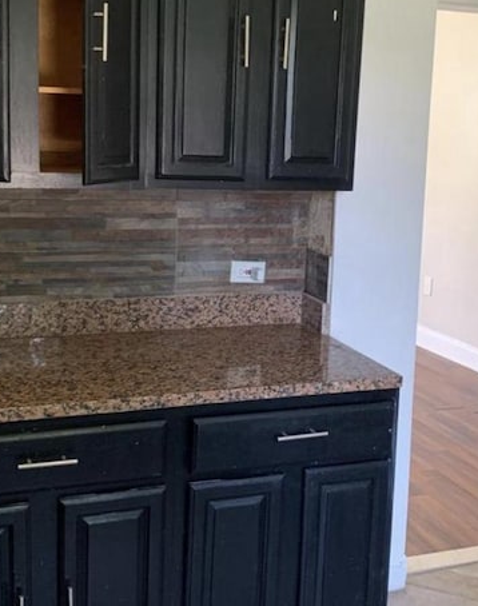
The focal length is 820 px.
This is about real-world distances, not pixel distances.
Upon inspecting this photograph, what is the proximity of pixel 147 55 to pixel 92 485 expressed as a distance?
1.13 meters

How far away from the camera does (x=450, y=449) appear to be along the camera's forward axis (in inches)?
168

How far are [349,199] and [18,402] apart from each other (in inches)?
47.8

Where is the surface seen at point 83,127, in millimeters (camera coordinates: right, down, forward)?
(-392, -443, 2046)

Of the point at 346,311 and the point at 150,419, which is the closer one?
the point at 150,419

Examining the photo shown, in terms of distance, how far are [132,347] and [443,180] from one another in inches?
163

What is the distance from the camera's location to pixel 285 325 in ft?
9.10

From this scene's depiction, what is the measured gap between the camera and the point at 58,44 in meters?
2.36

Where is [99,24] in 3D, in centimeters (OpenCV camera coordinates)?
(-35, -70, 203)

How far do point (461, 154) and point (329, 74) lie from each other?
373 centimetres

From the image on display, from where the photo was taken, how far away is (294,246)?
9.08ft

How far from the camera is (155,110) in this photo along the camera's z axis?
7.35ft

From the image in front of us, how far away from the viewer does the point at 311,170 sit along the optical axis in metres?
2.41

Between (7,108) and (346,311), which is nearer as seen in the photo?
(7,108)

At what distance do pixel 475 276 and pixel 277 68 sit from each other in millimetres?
3755

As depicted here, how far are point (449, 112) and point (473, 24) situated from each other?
66 centimetres

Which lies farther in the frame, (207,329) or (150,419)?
(207,329)

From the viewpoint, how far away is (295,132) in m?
2.36

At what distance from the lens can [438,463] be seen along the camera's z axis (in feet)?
13.3

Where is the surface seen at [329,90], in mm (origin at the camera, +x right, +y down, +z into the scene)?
(265, -626, 2362)

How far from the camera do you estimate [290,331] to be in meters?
2.70
